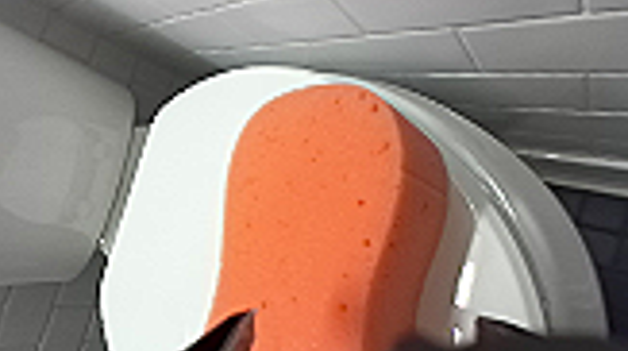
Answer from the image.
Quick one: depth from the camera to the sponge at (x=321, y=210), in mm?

162 mm

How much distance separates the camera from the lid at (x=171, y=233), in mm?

403 mm

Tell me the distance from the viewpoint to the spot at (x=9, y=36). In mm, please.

419 mm

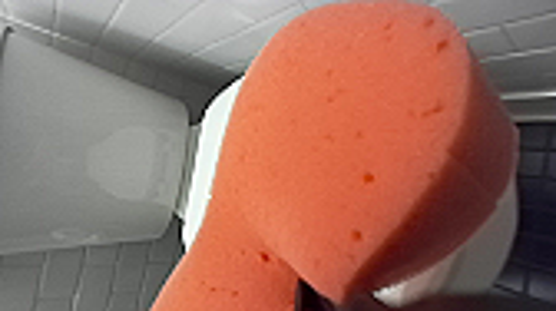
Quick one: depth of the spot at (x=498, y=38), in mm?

333 mm

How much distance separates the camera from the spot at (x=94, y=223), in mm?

561 mm

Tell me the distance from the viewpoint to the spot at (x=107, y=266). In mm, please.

734 mm

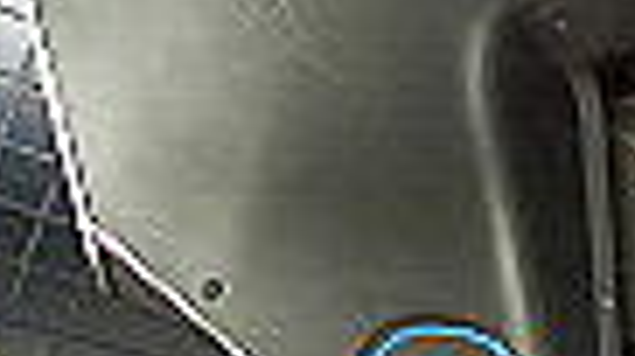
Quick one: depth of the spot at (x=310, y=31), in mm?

297 mm

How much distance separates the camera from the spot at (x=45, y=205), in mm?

577 mm

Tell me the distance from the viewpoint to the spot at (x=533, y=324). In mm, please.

316 mm

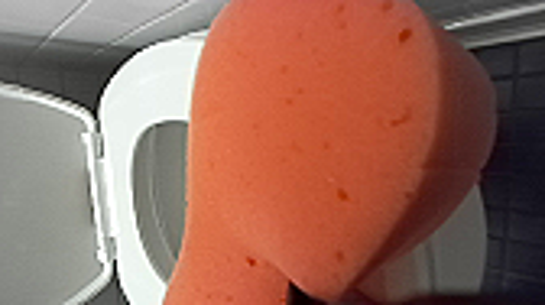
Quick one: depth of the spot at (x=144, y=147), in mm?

401 mm

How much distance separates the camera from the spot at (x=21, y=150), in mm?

402 mm

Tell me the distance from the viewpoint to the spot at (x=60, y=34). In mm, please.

414 mm

